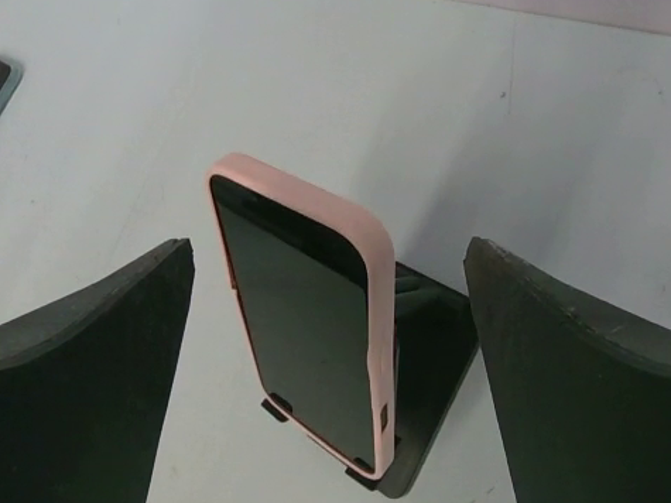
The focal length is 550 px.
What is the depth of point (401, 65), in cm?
38.4
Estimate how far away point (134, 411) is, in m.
0.105
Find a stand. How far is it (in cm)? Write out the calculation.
Position in the image: (431, 366)
Opposite edges: (402, 496), (441, 285)
Size in the image = √((441 - 402)² + (496 - 285)²) = 215 px
Physical size ≈ 11.3 cm
Depth = focal length × physical size / size in the image = 550 × 11.3 / 215 = 28.9 cm
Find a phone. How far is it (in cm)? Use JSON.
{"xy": [305, 331], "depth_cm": 20.4}
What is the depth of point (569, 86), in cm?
32.7
